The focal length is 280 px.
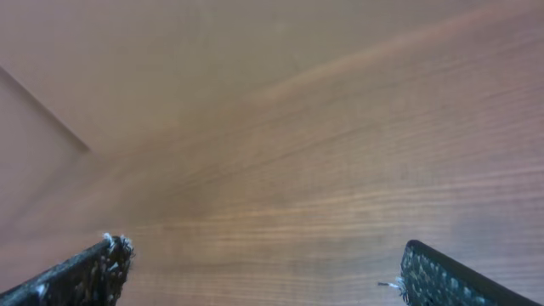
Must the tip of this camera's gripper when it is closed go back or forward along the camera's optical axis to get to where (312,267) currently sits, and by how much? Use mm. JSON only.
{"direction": "forward", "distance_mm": 169}

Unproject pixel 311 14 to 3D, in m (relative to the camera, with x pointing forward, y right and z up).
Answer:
(0.539, 0.082, 0.268)

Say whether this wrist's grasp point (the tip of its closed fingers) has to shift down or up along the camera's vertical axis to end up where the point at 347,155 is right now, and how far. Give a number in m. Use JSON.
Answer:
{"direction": "up", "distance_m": 0.030}

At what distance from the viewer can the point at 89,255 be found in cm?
7.6

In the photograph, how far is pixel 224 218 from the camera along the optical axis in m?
0.37

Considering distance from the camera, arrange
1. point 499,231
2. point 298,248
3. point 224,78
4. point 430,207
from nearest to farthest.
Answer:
point 499,231, point 430,207, point 298,248, point 224,78

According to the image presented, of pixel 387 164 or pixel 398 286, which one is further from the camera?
pixel 387 164

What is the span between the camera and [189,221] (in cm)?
40.7

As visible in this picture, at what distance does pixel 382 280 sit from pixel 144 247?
33.9cm

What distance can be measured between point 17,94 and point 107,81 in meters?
0.41

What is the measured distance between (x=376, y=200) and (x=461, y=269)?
223mm

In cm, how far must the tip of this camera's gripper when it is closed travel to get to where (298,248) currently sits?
20.5

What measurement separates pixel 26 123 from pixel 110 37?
0.51m

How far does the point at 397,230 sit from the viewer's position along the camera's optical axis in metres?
0.25

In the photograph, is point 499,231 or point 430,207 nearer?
point 499,231

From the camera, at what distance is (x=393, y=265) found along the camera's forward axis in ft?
0.76

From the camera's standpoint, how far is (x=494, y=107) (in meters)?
0.30

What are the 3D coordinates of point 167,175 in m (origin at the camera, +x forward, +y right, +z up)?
(0.549, -0.202, -0.048)

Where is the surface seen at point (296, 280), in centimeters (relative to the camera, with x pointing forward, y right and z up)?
(26.1, 2.5, -12.3)

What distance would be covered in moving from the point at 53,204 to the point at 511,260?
0.94 metres

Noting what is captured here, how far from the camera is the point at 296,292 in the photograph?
0.830ft

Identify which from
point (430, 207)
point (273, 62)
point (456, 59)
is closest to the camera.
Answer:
point (430, 207)

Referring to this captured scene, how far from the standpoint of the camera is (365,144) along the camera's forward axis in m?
0.35

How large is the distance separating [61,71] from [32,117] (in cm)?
28.5

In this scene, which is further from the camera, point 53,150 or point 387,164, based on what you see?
point 53,150

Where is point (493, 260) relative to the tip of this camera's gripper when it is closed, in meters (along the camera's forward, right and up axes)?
(0.107, 0.165, -0.045)

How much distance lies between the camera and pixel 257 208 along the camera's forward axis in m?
0.36
